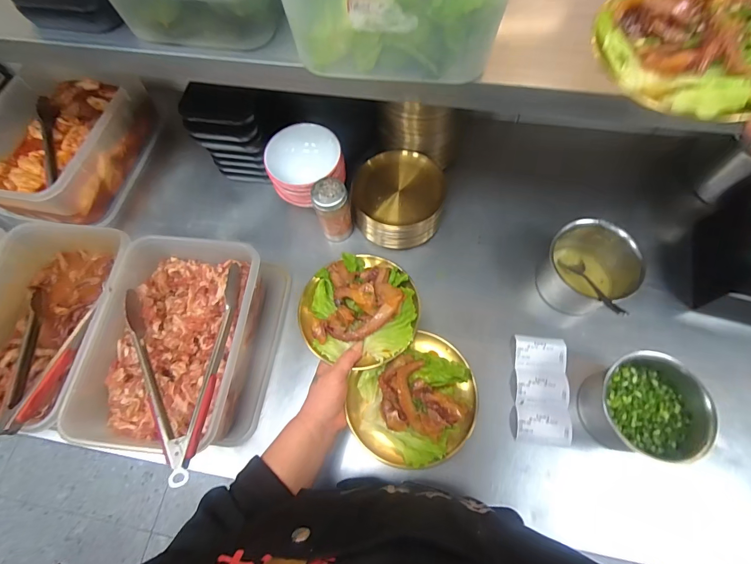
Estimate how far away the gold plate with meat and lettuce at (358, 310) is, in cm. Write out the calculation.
Endpoints: (297, 311), (419, 311)
Real span ≈ 16.6 cm
Apparent span = 419 - 297 = 122 px
Focal length ≈ 370 px
Distance = focal length × real span / apparent span = 370 × 16.6 / 122 = 50.3 cm
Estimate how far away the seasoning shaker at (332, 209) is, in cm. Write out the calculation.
Endpoints: (321, 179), (346, 239)
Real span ≈ 11.5 cm
Apparent span = √((346 - 321)² + (239 - 179)²) = 65 px
Distance = focal length × real span / apparent span = 370 × 11.5 / 65 = 65.5 cm
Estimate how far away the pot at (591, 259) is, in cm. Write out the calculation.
Endpoints: (536, 271), (645, 270)
Real span ≈ 17.3 cm
Apparent span = √((645 - 536)² + (271 - 270)²) = 109 px
Distance = focal length × real span / apparent span = 370 × 17.3 / 109 = 58.7 cm
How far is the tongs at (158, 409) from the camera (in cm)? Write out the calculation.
Endpoints: (128, 289), (179, 487)
Real span ≈ 29.0 cm
Apparent span = √((179 - 128)² + (487 - 289)²) = 204 px
Distance = focal length × real span / apparent span = 370 × 29.0 / 204 = 52.6 cm
